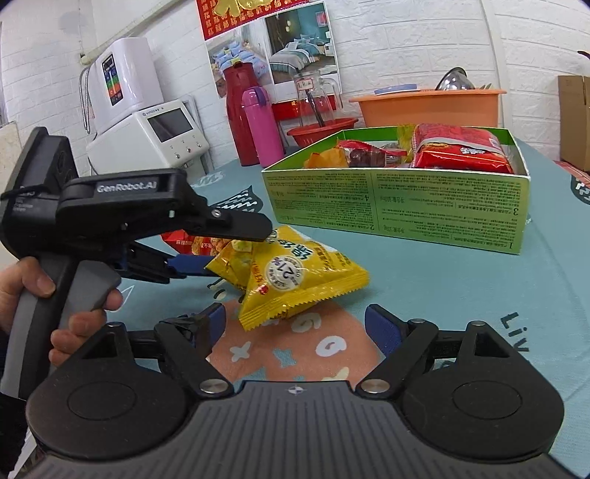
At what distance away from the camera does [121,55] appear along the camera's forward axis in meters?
0.575

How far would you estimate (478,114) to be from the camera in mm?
376

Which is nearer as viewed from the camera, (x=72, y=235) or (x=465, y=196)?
(x=72, y=235)

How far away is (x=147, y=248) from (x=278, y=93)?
665mm

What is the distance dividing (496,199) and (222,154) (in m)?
0.878

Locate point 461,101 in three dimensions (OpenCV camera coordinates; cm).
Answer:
(28.4, -24.2, 36.9)

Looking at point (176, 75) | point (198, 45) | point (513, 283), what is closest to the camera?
point (513, 283)

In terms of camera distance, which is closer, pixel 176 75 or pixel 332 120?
pixel 332 120

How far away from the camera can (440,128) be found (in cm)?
22.3

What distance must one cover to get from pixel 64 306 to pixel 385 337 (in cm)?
18.7

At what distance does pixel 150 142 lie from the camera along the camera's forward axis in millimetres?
679

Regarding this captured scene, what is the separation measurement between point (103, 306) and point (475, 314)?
24.3 centimetres

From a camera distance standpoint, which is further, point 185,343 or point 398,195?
point 398,195

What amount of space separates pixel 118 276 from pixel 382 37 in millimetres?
753

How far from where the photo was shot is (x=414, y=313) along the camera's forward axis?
16.5 centimetres

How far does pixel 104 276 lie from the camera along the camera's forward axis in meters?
0.146

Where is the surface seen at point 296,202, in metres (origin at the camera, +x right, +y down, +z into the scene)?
(-0.001, -0.042, 0.297)

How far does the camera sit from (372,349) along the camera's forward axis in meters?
0.151

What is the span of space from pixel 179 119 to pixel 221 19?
361 millimetres

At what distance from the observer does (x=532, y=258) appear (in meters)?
0.164

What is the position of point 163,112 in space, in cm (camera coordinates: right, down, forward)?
(-42.7, -41.0, 73.2)

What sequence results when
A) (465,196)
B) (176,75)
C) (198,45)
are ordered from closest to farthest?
(465,196)
(198,45)
(176,75)

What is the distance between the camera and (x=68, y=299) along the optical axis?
12.7cm
